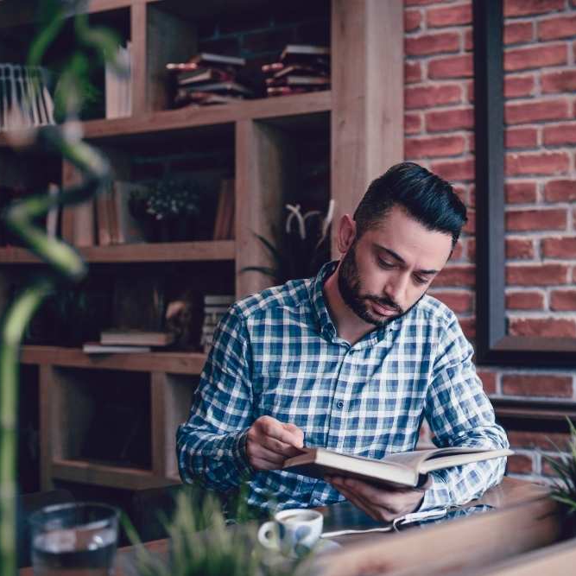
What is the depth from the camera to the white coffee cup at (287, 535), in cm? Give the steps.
Opposite edges: (258, 532), (322, 532)
Actual size across the view ≈ 8.3 cm
Size in the image = 322 - 258 = 64 px
Focal length ≈ 750 px
Depth = focal length * actual size / size in the image = 750 * 8.3 / 64 = 97.3 cm
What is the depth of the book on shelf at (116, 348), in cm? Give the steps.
Opposite edges: (81, 348), (151, 348)
Actual size across the view ≈ 24.7 cm
Size in the image = 151 - 81 = 70 px
Depth = focal length * actual size / size in the image = 750 * 24.7 / 70 = 264.6 cm
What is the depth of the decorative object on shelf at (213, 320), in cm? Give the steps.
Opposite edges: (211, 295), (206, 351)
Actual size across the view ≈ 19.5 cm
Size in the image = sqrt((211 - 206)^2 + (351 - 295)^2) = 56 px
Depth = focal length * actual size / size in the image = 750 * 19.5 / 56 = 261.2 cm
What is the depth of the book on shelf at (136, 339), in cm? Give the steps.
Opposite edges: (100, 336), (172, 339)
Actual size across the view ≈ 25.5 cm
Size in the image = sqrt((172 - 100)^2 + (339 - 336)^2) = 72 px
Depth = focal length * actual size / size in the image = 750 * 25.5 / 72 = 265.6 cm
